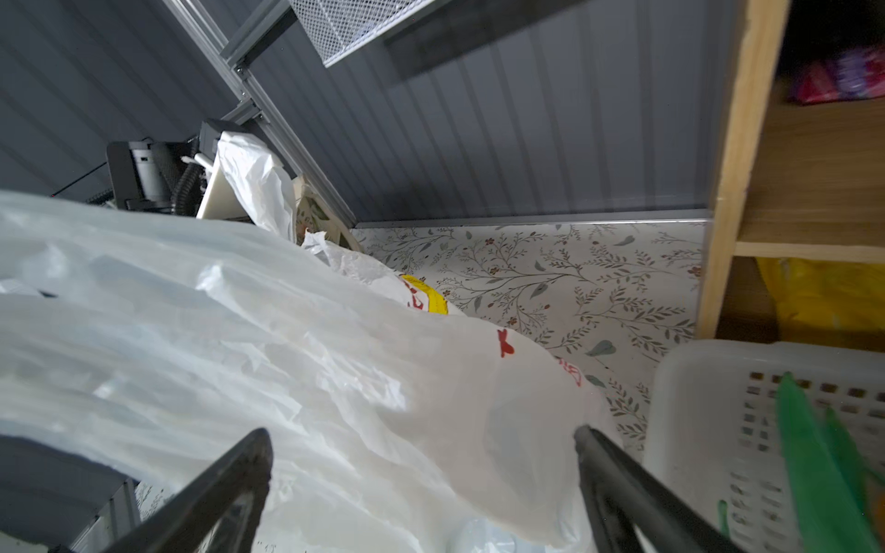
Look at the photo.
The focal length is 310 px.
Question: How far are the tips of the gripper jaws from the white plastic bag located at 256,175? Round it. Spell it out.
Answer: twenty-three centimetres

Question: Tell me whether the white basket located at 714,457 is above or below the gripper axis in the wrist view, and how far. Round it. Spell it out.
Answer: down fourteen centimetres

Question: Looking at the gripper, is the white basket located at 714,457 off to its left or its right?
Answer: right

